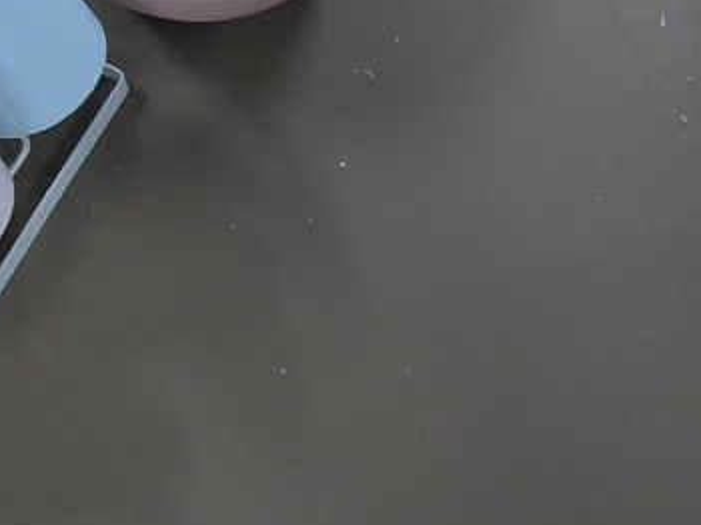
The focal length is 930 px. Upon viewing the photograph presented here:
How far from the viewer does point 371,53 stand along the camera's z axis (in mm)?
501

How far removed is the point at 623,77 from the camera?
1.654ft

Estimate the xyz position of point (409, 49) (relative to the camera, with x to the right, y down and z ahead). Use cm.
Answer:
(3.2, -11.6, 50.3)

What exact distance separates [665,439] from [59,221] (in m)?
0.312

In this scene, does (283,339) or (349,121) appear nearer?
(283,339)

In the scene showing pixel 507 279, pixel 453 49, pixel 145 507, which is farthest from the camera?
pixel 453 49

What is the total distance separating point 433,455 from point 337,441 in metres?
0.045

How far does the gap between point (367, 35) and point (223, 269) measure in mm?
153

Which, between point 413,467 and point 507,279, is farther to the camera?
point 507,279

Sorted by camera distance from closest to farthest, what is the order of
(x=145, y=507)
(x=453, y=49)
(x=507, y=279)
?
(x=145, y=507), (x=507, y=279), (x=453, y=49)

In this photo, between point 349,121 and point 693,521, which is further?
point 349,121

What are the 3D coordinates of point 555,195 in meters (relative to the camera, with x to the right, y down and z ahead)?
(0.105, -0.035, 0.481)

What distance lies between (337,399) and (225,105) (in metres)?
0.166

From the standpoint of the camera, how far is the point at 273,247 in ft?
1.526

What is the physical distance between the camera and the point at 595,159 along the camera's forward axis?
0.489 meters

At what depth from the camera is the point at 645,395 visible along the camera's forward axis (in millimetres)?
453

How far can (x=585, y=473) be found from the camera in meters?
0.440

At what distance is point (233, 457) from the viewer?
43.3cm

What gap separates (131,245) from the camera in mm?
461

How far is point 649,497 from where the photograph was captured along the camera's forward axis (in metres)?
0.439

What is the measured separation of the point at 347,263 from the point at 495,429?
10.6 cm

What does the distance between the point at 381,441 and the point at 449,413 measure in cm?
3.5

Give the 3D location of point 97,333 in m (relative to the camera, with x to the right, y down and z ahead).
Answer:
(-0.123, 0.034, 0.447)
